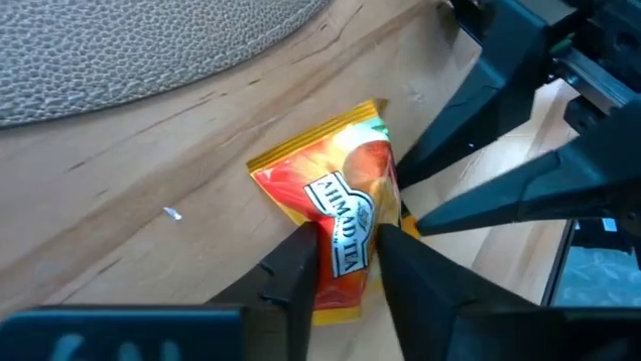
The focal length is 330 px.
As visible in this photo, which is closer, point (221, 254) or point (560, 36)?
point (221, 254)

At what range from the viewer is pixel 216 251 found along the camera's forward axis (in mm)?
90

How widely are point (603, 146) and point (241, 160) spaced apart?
0.111 meters

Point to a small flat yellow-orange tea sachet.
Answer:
(336, 221)

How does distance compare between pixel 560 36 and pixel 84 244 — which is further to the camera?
pixel 560 36

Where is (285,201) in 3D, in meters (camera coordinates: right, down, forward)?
(-0.010, 0.006, 0.098)

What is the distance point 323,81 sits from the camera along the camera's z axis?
11.9cm

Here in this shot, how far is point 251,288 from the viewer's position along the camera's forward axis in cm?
6.2

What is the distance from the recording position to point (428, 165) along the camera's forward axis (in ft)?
0.444

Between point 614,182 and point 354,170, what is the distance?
0.078 metres

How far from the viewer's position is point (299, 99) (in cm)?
11.2

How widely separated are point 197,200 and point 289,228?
31 mm

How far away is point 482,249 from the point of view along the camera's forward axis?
185 millimetres

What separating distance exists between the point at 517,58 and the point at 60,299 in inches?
6.23

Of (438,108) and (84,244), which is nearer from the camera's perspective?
(84,244)

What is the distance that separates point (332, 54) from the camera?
12.3cm

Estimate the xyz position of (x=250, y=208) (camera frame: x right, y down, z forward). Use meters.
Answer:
(-0.021, 0.008, 0.098)

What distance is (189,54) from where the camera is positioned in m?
0.089
